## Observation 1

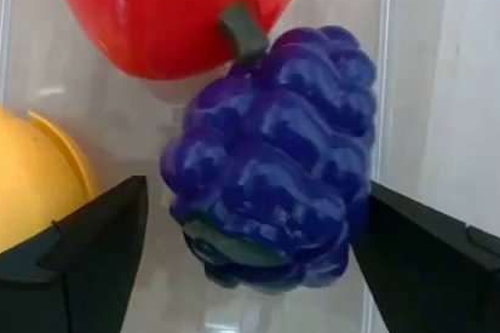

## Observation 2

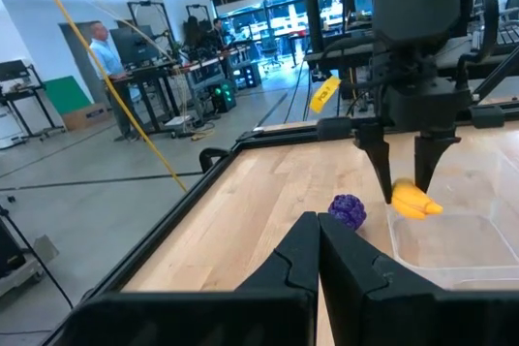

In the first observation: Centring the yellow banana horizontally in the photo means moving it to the right.
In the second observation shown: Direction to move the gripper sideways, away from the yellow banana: left.
